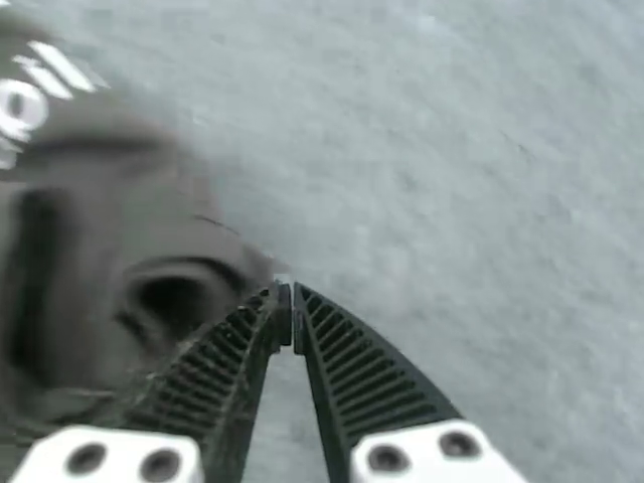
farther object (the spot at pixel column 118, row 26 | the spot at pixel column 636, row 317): The spot at pixel column 636, row 317
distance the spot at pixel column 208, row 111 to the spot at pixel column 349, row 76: 5.2 centimetres
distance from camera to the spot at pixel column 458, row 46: 17.7 centimetres
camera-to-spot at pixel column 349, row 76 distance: 16.7 centimetres
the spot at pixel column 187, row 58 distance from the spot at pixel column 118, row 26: 2.4 centimetres
